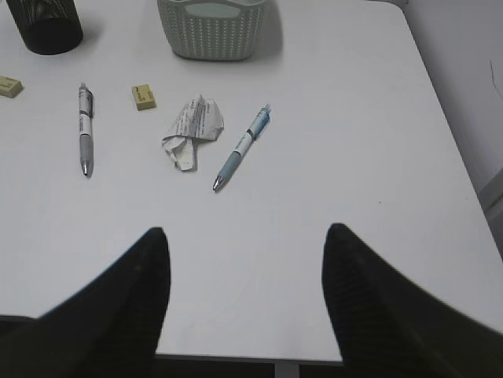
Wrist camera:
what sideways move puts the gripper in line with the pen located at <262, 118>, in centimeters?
right: 2cm
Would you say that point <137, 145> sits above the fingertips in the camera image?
yes
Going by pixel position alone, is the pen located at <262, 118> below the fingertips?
no
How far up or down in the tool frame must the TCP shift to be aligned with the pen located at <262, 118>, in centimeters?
down: 6cm
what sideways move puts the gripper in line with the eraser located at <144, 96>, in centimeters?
left: 12cm
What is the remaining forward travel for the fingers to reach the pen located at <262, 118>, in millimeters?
353mm
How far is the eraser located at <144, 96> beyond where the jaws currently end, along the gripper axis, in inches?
15in
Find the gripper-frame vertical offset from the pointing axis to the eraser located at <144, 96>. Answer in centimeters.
down: 4cm
